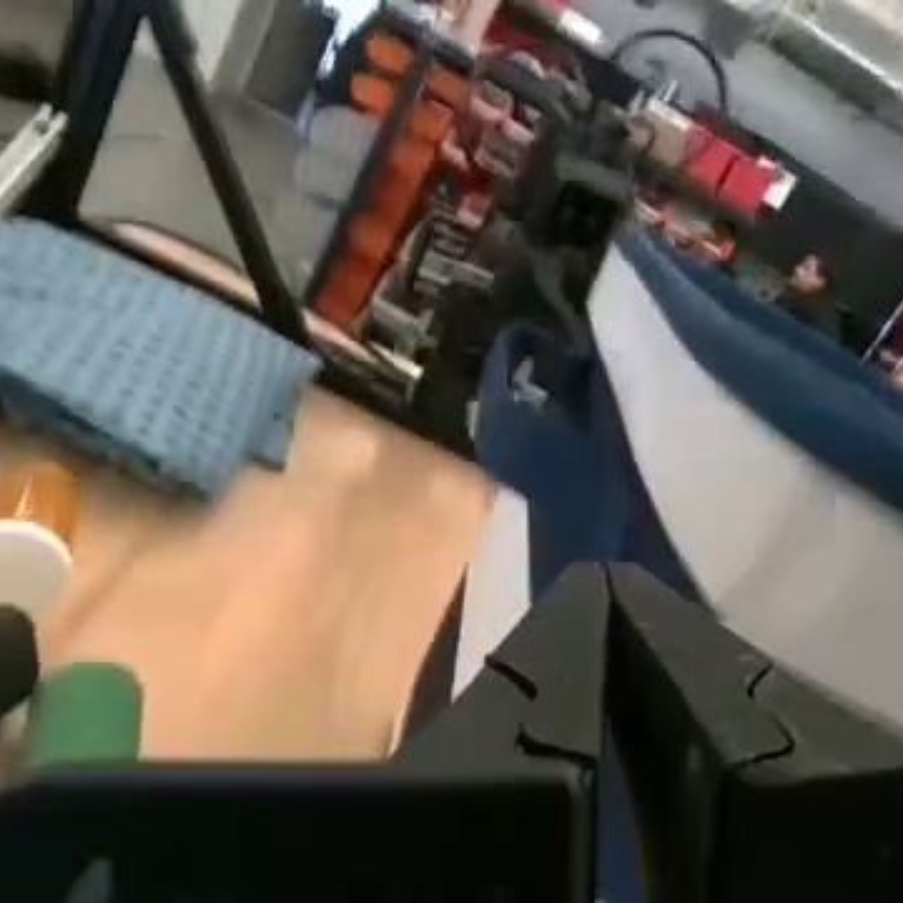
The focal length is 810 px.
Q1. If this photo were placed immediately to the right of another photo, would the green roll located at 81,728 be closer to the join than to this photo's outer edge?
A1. Yes

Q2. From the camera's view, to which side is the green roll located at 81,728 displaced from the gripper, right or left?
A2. Left

